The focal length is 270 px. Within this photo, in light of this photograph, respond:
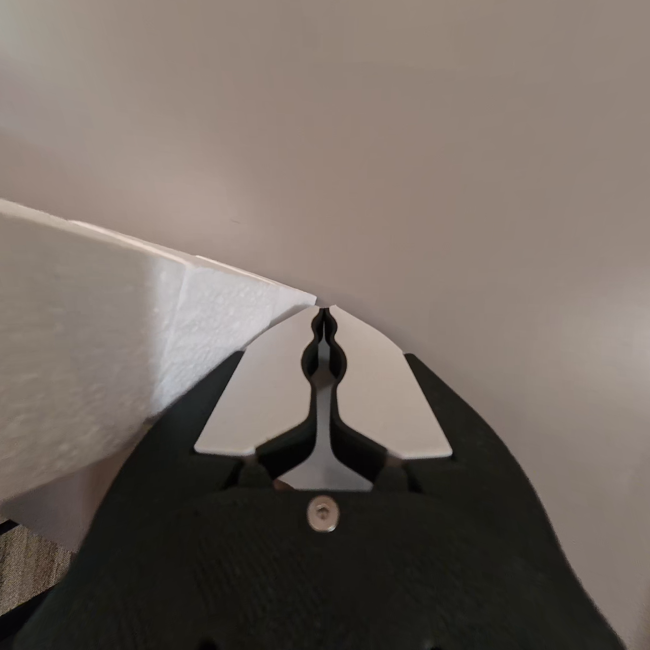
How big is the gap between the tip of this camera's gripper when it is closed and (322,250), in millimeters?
42

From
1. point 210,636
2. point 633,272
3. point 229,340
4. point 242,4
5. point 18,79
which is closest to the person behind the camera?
point 210,636

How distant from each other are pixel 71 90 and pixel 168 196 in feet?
0.377

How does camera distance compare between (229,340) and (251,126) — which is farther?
(251,126)

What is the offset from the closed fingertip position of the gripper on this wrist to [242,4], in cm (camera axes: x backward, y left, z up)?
(-2.2, 5.0, 19.1)

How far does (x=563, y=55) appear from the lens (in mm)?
134

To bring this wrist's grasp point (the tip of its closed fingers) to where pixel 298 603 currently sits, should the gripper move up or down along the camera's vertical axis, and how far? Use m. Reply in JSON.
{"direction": "down", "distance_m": 0.048}

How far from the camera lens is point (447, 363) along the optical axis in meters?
0.151

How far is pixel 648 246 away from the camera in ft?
0.425

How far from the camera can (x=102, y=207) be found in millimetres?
197

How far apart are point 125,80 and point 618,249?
31.4 cm

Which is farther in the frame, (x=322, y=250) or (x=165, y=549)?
(x=322, y=250)

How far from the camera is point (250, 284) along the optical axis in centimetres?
9.6

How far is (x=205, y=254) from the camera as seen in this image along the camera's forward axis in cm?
18.1

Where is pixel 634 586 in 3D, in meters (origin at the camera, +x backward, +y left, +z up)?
(-0.135, -0.153, -0.129)

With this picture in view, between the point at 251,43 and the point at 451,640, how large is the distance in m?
0.261

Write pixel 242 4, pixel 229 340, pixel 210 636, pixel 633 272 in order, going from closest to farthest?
pixel 210 636 → pixel 229 340 → pixel 633 272 → pixel 242 4

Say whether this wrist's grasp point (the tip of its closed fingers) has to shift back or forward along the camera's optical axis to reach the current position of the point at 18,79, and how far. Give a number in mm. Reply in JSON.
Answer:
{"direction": "forward", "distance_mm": 62}

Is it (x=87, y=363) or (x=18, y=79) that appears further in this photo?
(x=18, y=79)

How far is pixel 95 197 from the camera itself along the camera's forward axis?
0.647ft

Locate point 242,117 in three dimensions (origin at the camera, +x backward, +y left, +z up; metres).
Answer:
(-0.171, 0.052, 0.130)

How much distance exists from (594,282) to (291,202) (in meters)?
0.166

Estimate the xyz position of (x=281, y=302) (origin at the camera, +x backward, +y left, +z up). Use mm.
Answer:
(-123, 20, 10)

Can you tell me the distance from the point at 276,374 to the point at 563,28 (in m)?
0.213

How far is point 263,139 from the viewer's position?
6.66 inches

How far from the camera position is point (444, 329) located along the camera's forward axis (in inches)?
5.94

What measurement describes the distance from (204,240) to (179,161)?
0.056 m
